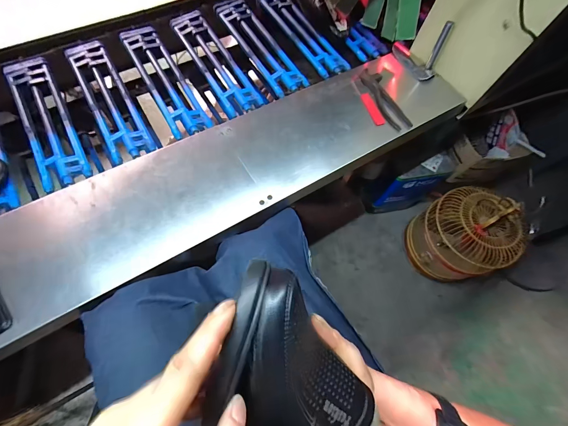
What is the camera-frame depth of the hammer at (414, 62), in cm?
72.2
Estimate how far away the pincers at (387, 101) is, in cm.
68.5
